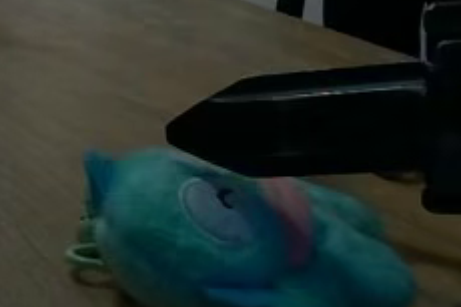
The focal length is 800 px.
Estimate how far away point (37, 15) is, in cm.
58.0
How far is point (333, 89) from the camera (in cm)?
22.0
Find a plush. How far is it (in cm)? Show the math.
Position in the image: (239, 247)
Edges: (84, 211), (413, 292)
Size in the image = √((413 − 84)² + (292 − 211)²) = 339 px
Real size ≈ 10.4 cm
Distance = focal length × real size ÷ size in the image = 800 × 10.4 ÷ 339 = 24.5 cm
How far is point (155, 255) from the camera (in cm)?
22.8
